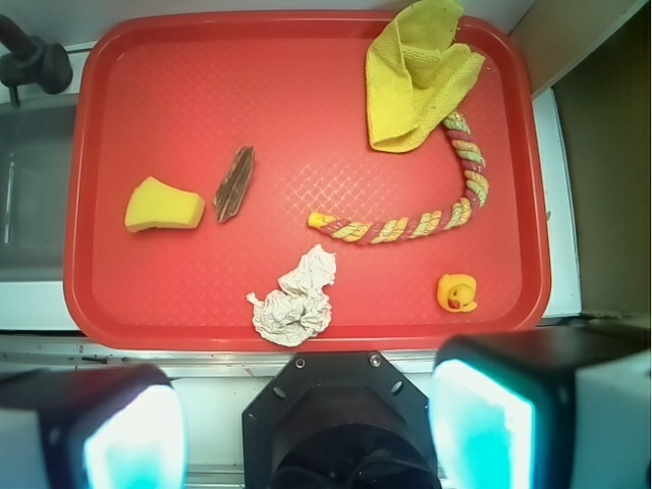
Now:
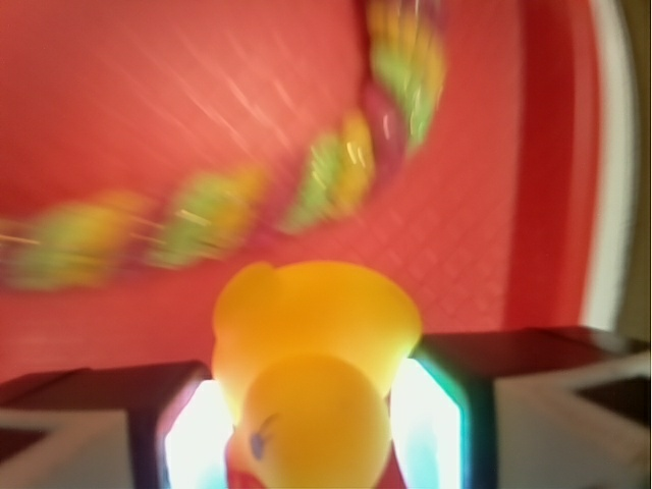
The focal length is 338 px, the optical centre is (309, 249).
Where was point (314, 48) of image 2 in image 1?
[450, 180]
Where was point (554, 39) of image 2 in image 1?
[525, 170]
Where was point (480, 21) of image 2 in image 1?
[499, 167]
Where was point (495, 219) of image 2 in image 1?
[514, 229]
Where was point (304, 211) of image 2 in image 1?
[452, 224]
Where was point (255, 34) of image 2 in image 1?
[433, 177]
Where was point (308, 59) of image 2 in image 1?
[448, 183]
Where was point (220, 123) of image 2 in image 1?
[424, 201]
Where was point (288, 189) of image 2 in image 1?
[448, 218]
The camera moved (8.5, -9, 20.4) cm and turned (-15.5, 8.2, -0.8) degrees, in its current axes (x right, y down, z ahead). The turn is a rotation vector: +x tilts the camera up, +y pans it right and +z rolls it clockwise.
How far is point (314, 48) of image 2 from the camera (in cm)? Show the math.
In image 1: (450, 180)
Lens distortion: small
Without the rotation = (450, 180) rotated by (15.5, -8.2, 0.8) degrees = (408, 85)
Shift in x = 408 - 314 = 94 px
Pixels from centre = 408 - 309 = 99 px
Depth = (focal length · move right - pixels from centre · move ahead) / shift = (338 · 8.5 - 99 · 20.4) / 94 = (2873 - 2019.6) / 94 = 853.4 / 94 = 9.1 cm
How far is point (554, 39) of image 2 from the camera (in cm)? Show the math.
In image 1: (525, 170)
Lens distortion: too large to triangulate
Estimated depth ≈ 8.8 cm
